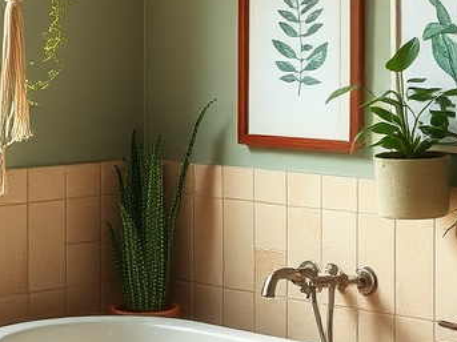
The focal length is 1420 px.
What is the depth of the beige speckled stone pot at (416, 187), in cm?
356.8
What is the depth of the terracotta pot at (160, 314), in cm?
439.6
